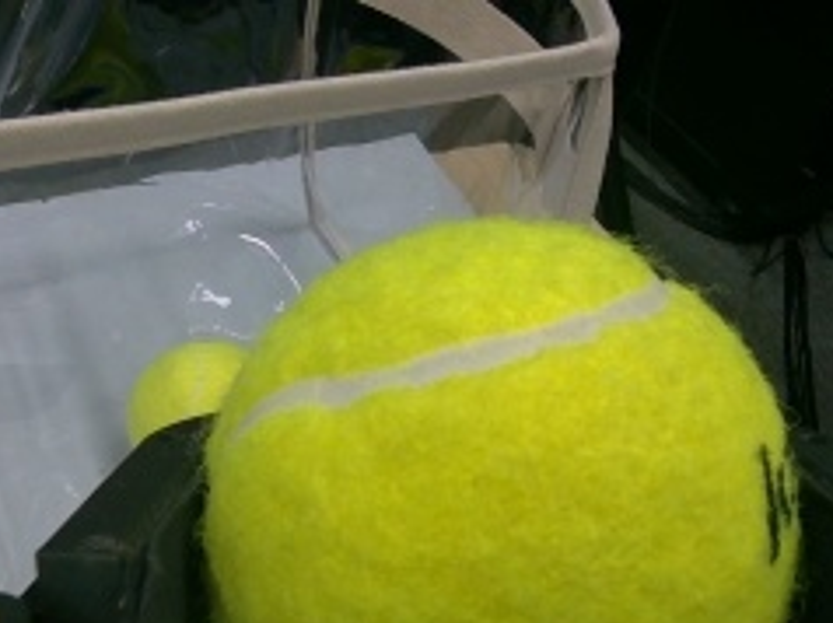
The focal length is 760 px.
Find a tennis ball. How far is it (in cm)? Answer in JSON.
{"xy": [505, 533], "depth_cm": 6.5}
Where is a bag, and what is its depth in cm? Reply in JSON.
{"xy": [15, 190], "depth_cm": 43.7}
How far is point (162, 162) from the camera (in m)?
0.467
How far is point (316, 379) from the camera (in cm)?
7.2
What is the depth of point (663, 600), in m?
0.066
